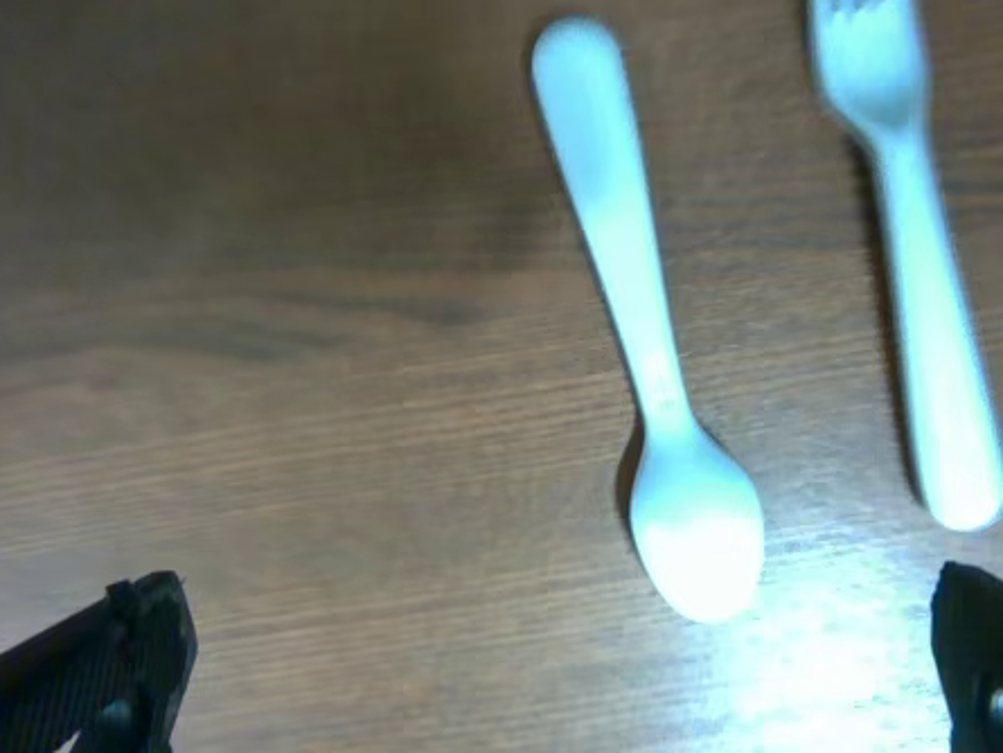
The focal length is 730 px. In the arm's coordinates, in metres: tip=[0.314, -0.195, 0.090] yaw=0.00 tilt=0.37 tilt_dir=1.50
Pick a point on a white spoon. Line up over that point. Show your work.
White spoon: pixel (695, 517)
Where the gripper would land: (531, 455)
Offset right in the picture: about 0.042 m
Offset up in the picture: about -0.014 m
Picture right, in the arm's axes = (cos(yaw), sin(yaw)) = (cos(0.00), sin(0.00)) = (1.000, 0.000)
Picture up, in the arm's axes = (-sin(yaw), cos(yaw)) = (0.000, 1.000)
Move = offset right * picture right + offset up * picture up = 0.042 * (1.000, 0.000) + (-0.014) * (0.000, 1.000) = (0.042, -0.014) m
New position = tip + move = (0.314, -0.195) + (0.042, -0.014) = (0.356, -0.209) m
Distance to move = sqrt(0.042^2 + (-0.014)^2) = 0.044 m
Already lined up (within 0.02 m)? 0.044 >= 0.02, so no
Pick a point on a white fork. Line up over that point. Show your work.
White fork: pixel (871, 55)
Where the gripper would land: (531, 455)
Offset right in the picture: about 0.084 m
Offset up in the picture: about 0.103 m
Picture right, in the arm's axes = (cos(yaw), sin(yaw)) = (cos(0.00), sin(0.00)) = (1.000, 0.000)
Picture up, in the arm's axes = (-sin(yaw), cos(yaw)) = (0.000, 1.000)
Move = offset right * picture right + offset up * picture up = 0.084 * (1.000, 0.000) + 0.103 * (0.000, 1.000) = (0.084, 0.103) m
New position = tip + move = (0.314, -0.195) + (0.084, 0.103) = (0.398, -0.092) m
Distance to move = sqrt(0.084^2 + 0.103^2) = 0.133 m
Already lined up (within 0.02 m)? 0.133 >= 0.02, so no
